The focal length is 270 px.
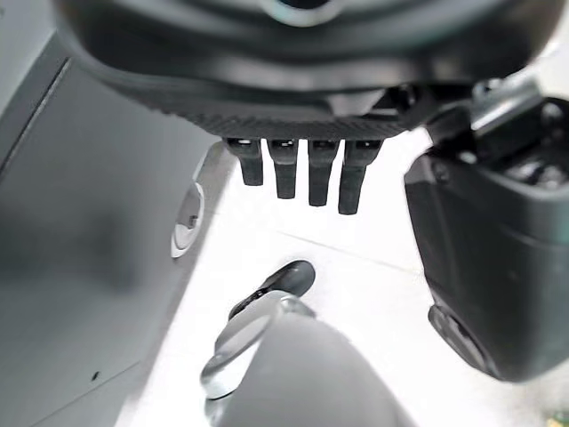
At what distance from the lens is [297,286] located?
0.559m

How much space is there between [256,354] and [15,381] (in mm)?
151

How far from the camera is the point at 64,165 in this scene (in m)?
0.150

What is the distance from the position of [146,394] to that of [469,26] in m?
0.686

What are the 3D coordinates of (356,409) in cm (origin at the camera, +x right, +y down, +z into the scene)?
(3.8, 11.8, 16.8)

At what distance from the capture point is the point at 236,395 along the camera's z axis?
0.573ft

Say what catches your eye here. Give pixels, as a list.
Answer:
- disc [188,219]

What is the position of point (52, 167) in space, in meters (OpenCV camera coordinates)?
(-0.130, -0.029, 0.143)

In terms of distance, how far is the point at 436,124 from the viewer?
61 mm

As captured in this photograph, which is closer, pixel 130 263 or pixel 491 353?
pixel 491 353

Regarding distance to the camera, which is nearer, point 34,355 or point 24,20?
point 24,20

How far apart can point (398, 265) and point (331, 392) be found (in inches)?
18.81

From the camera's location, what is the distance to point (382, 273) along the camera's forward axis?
59.0cm

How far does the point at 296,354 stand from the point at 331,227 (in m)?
0.434

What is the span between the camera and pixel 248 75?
0.051 meters

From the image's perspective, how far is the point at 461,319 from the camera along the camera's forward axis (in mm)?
77

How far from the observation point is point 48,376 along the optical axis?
0.193 metres

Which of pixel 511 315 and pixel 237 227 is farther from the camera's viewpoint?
pixel 237 227
